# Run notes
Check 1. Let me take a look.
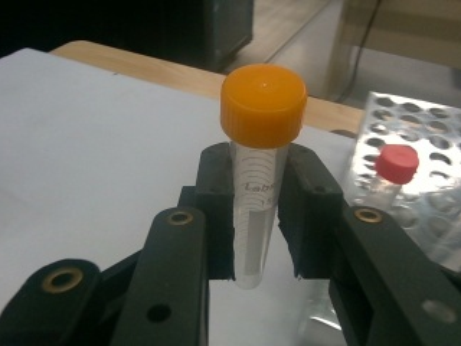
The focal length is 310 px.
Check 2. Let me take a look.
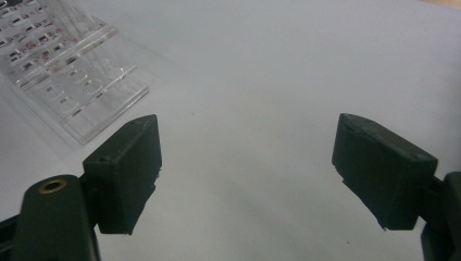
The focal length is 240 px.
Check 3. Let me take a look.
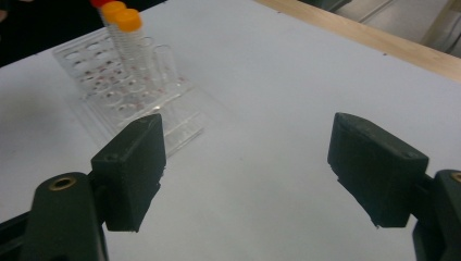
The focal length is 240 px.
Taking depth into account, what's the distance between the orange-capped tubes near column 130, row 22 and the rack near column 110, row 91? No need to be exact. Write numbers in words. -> Sixty-six millimetres.
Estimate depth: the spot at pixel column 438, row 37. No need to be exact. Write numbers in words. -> One thousand two hundred fifty-three millimetres.
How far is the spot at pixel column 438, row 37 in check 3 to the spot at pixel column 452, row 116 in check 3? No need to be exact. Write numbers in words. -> One thousand three hundred eighty millimetres.
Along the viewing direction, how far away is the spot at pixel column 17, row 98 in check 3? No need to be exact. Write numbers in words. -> Three hundred eighteen millimetres.
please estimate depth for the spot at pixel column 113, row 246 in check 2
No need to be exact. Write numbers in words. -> One hundred sixty millimetres.
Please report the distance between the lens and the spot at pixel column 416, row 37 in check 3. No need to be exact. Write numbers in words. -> One thousand five hundred ninety-four millimetres.
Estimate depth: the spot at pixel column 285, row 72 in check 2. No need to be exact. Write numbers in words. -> Two hundred thirty-nine millimetres.
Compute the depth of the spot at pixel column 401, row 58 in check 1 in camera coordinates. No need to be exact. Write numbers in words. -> Two thousand fifty-four millimetres.
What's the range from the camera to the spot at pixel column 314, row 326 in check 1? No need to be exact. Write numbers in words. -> One hundred sixty-five millimetres.
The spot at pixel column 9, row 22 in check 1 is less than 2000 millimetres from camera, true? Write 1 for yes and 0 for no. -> 1
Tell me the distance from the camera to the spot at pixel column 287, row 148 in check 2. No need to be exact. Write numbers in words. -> One hundred ninety-one millimetres.
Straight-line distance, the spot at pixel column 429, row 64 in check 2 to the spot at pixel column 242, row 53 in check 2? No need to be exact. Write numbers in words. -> One hundred eighty-three millimetres.
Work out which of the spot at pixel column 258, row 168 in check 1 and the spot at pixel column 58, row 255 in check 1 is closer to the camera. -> The spot at pixel column 258, row 168 in check 1.
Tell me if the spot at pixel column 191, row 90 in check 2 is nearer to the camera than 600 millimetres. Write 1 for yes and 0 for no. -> 1
